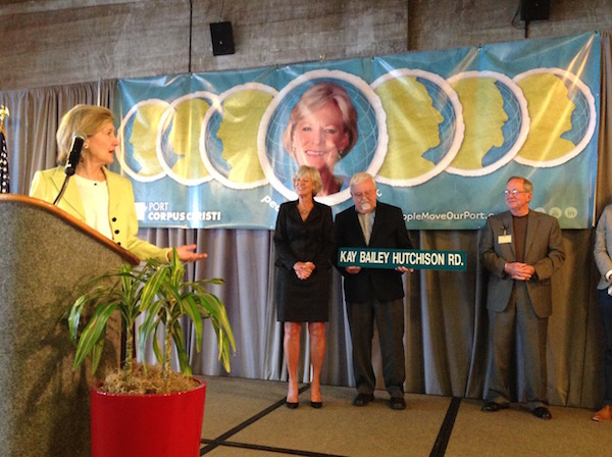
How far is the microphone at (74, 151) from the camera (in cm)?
215.4
